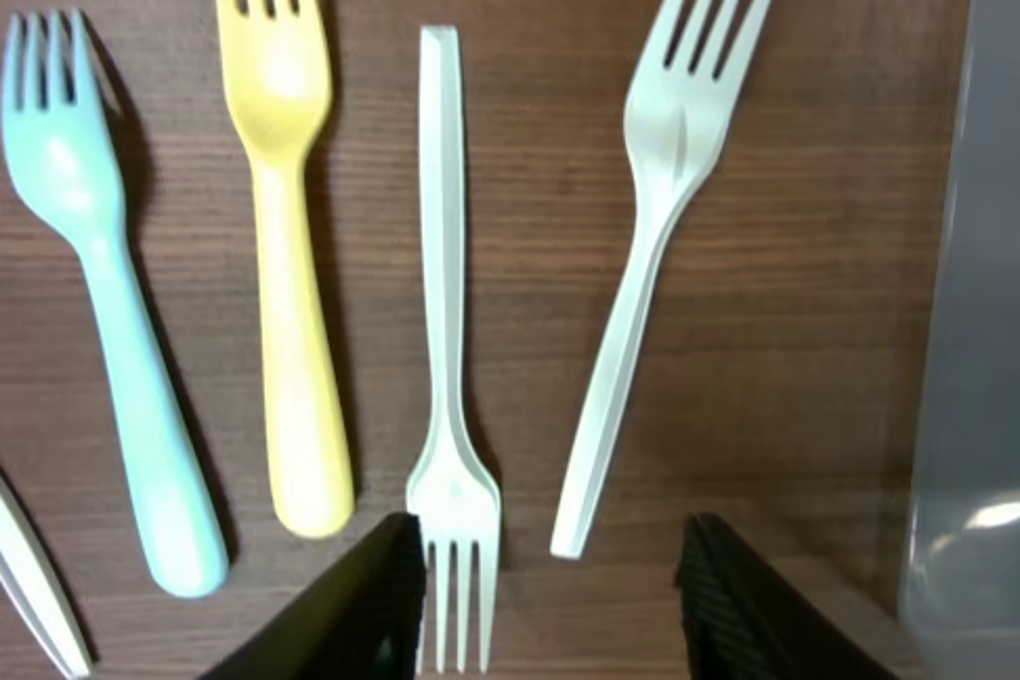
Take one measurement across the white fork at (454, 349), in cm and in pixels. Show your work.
Physical span ~ 14.1 cm
Endpoints: (454, 30), (454, 546)
Span in pixels = 546 - 30 = 516 px
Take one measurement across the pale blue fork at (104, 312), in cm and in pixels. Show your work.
Physical span ~ 15.7 cm
Endpoints: (26, 20), (180, 596)
Span in pixels = sqrt((180 - 26)**2 + (596 - 20)**2) = 596 px
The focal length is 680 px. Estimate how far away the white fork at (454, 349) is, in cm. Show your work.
Depth = focal length * physical span / span in pixels = 680 * 14.1 / 516 = 18.6 cm
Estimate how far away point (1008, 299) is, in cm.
18.8
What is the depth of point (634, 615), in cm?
20.8
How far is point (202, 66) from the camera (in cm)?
16.8
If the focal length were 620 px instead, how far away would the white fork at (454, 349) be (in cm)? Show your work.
Depth = focal length * physical span / span in pixels = 620 * 14.1 / 516 = 16.9 cm
